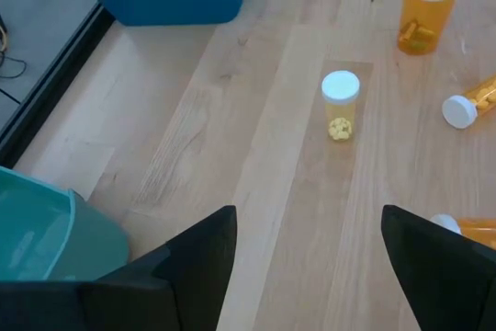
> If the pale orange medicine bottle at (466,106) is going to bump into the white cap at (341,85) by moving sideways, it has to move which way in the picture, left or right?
left
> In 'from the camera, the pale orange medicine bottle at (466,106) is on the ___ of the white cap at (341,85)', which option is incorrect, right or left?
left
